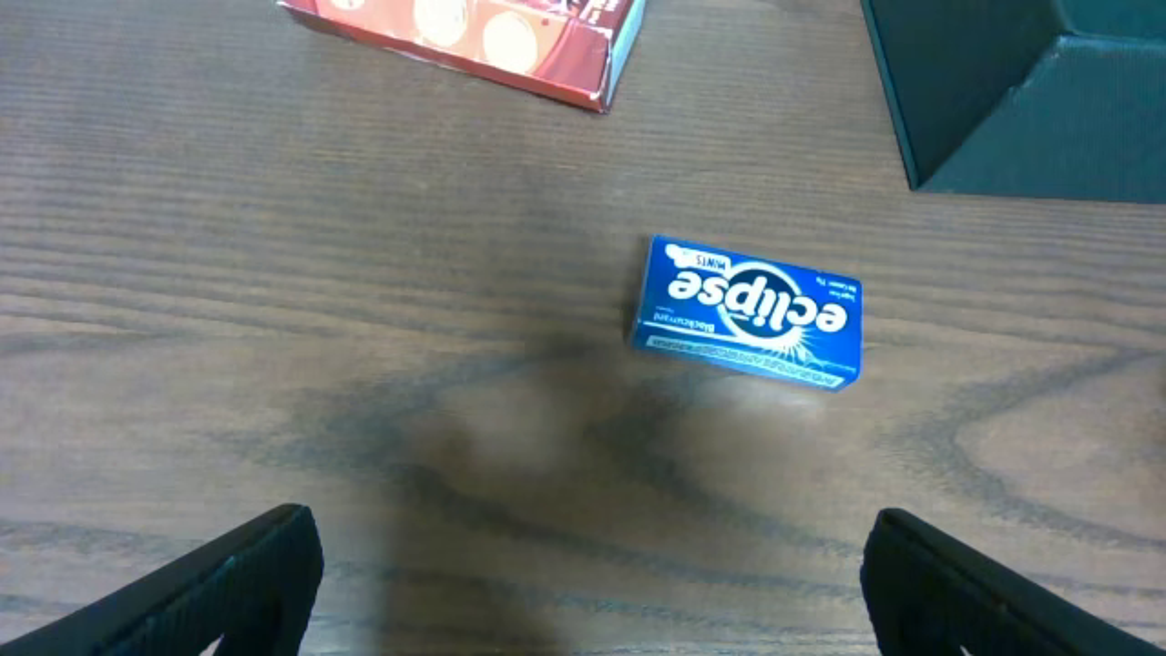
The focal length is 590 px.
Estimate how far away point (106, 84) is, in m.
0.242
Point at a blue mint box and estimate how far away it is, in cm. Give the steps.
Pixel: (742, 312)
Opposite edges: (642, 290), (861, 338)
Span in the image = √((861 - 642)² + (338 - 290)²) = 224 px
Actual span ≈ 7.6 cm
Depth = focal length · actual span / span in the image = 590 · 7.6 / 224 = 20.0 cm
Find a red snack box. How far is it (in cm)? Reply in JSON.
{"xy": [549, 46], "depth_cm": 22.7}
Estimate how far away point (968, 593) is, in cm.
6.8
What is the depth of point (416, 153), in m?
0.241
